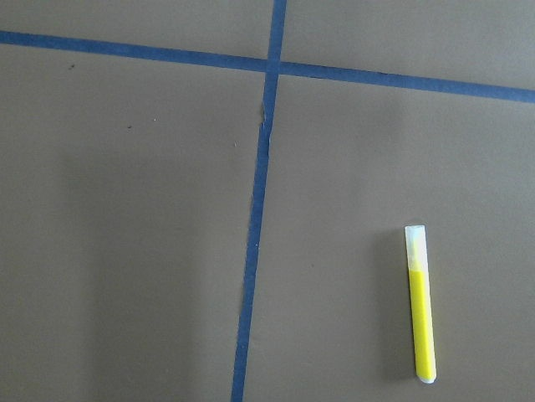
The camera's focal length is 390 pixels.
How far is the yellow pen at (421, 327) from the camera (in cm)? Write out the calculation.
Physical size ≈ 13.7 cm
Endpoints: (414, 225), (426, 383)
Size in pixels = sqrt((426 - 414)^2 + (383 - 225)^2) = 158 px
Depth = focal length * physical size / size in pixels = 390 * 13.7 / 158 = 33.8 cm
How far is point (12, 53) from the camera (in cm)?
30.8
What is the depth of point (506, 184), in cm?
32.3
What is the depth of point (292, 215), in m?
0.32
